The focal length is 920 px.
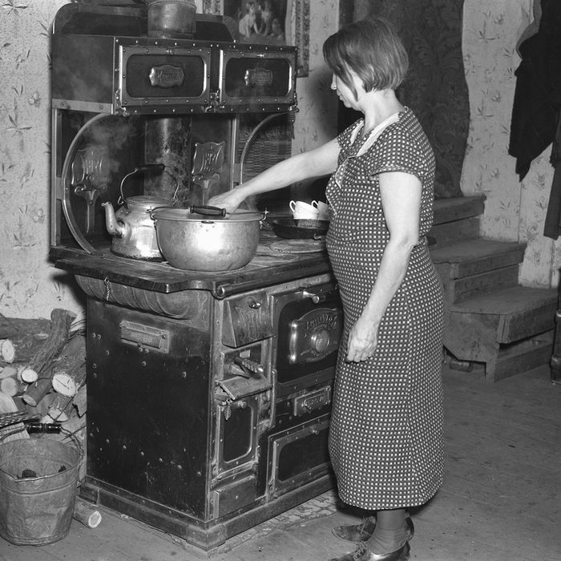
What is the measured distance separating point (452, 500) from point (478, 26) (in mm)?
3281

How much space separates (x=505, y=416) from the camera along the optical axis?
14.8 feet

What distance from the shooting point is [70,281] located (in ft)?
12.3

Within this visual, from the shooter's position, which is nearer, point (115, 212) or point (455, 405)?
point (115, 212)

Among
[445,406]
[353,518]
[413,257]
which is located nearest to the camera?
[413,257]

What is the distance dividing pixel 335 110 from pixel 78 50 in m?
2.04

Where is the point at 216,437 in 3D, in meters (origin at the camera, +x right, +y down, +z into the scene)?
(-0.21, 0.51, 2.96)

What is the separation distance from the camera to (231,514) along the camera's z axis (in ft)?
10.1

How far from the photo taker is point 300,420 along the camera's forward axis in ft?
10.9

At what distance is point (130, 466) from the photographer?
317 cm

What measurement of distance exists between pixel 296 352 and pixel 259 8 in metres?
1.88

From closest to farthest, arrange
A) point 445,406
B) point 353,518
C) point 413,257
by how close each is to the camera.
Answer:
1. point 413,257
2. point 353,518
3. point 445,406

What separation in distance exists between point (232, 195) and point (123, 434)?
35.5 inches

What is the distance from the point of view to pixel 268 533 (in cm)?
319

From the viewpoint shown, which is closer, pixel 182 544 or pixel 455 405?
pixel 182 544

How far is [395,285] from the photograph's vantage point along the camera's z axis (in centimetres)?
264

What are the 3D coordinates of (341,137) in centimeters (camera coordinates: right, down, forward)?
(20, -47, 302)

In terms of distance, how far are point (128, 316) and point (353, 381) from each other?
2.64ft

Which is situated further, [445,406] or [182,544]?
[445,406]

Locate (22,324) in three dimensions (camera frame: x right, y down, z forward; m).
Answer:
(-1.00, 0.17, 3.56)

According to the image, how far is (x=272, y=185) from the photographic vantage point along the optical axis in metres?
3.19

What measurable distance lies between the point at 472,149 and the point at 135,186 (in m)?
2.94

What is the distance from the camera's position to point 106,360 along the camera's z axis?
10.4 feet
